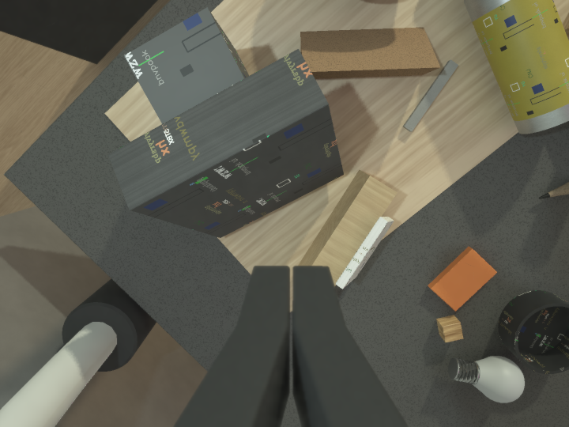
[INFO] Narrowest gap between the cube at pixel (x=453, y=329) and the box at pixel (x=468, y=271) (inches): 0.4
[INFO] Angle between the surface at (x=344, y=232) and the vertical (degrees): 90
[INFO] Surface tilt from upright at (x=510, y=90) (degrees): 14
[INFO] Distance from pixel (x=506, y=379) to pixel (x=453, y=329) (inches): 3.0
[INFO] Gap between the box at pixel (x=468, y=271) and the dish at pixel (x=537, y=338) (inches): 1.8
